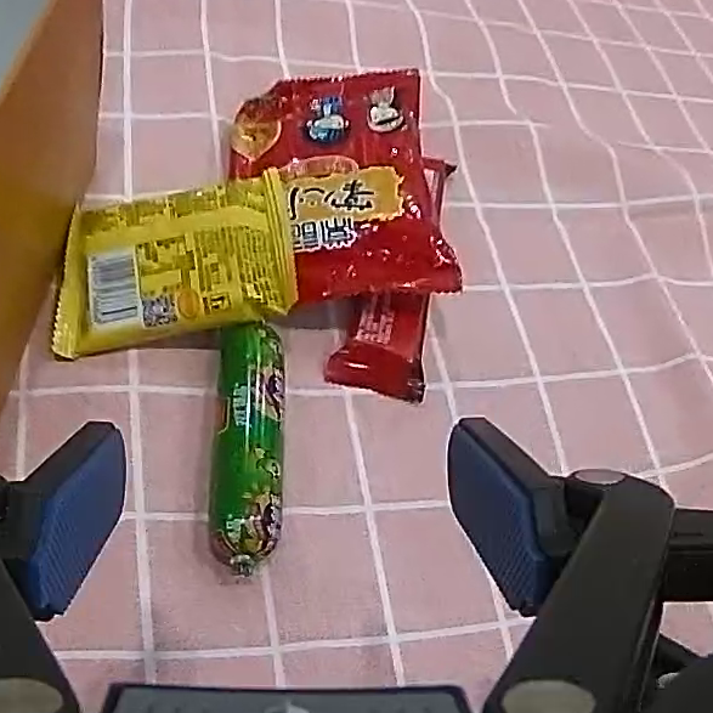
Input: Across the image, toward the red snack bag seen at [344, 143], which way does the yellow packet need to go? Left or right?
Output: Right
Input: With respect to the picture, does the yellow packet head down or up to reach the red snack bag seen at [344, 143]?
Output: Up
